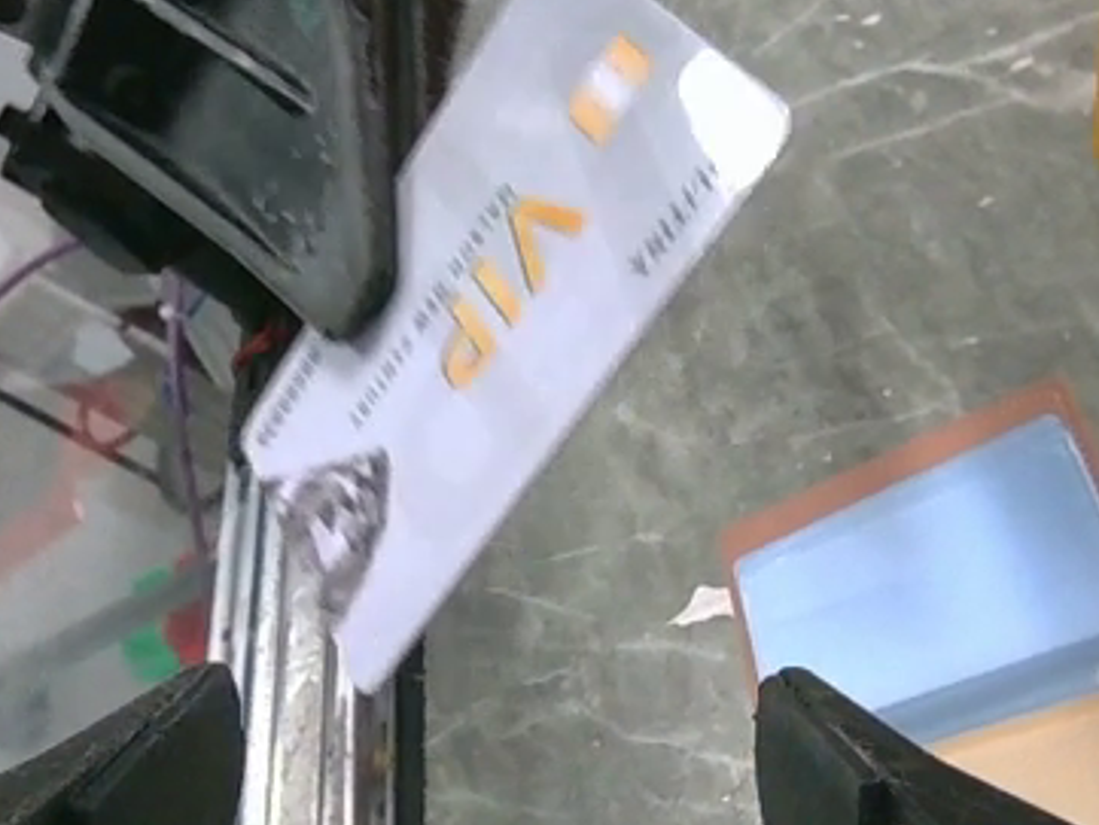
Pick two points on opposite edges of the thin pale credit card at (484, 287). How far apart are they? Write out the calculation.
True span: about 8.2 cm
Edges: (293, 543), (681, 24)
Apparent span = sqrt((681 - 293)^2 + (543 - 24)^2) = 648 px
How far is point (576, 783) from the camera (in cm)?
36.1
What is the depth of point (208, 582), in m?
0.552
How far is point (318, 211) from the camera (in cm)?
16.2
